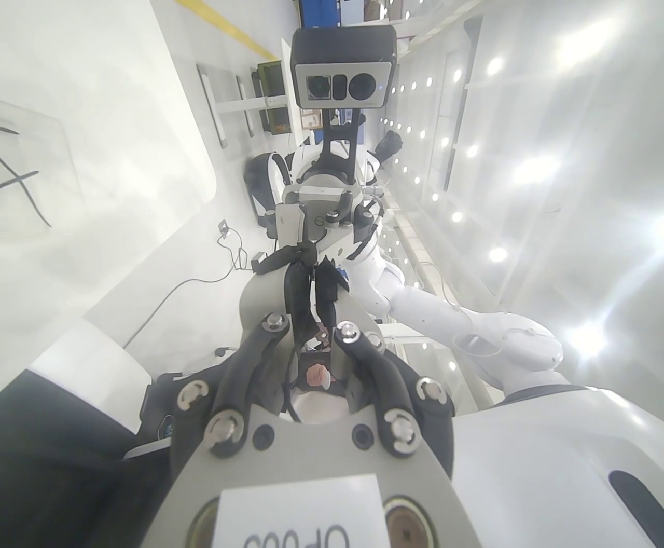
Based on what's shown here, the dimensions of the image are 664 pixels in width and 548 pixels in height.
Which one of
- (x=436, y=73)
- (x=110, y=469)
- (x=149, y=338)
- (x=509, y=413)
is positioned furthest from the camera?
(x=436, y=73)

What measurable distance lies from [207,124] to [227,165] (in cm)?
30.0

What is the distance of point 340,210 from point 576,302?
4942 millimetres

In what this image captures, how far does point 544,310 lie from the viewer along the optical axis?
12.380 feet

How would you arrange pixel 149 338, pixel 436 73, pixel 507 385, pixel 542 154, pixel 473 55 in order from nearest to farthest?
1. pixel 507 385
2. pixel 149 338
3. pixel 542 154
4. pixel 473 55
5. pixel 436 73

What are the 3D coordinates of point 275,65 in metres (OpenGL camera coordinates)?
(-0.449, 2.097, -2.351)

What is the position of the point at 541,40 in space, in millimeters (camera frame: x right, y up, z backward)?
(3239, 3384, -3372)

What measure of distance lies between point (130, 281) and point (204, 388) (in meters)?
1.20

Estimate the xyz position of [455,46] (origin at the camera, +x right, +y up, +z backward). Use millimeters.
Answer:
(2819, 4684, -4802)

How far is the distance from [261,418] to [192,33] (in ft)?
7.47

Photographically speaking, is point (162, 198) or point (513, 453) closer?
point (513, 453)

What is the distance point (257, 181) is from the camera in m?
2.12

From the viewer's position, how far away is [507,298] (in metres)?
4.32

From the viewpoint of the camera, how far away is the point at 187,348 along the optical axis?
1.31 metres

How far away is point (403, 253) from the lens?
595.7 centimetres

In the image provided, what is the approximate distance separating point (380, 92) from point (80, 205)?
31.0cm

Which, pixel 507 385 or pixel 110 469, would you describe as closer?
pixel 507 385

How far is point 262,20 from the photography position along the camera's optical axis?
2741 mm

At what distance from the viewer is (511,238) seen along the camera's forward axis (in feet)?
13.44

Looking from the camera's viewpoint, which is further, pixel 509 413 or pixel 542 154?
pixel 542 154

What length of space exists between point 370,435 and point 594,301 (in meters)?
4.92

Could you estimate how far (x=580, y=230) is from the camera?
128.12 inches

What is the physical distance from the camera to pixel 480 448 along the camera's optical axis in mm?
276
